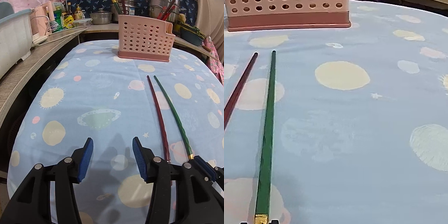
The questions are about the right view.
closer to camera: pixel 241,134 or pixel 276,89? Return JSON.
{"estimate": "pixel 241,134"}

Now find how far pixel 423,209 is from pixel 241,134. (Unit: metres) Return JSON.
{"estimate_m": 0.131}

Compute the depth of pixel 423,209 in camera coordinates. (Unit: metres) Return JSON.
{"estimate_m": 0.136}

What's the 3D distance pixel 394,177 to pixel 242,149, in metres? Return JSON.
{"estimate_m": 0.101}

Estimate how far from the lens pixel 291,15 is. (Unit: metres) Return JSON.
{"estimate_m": 0.350}

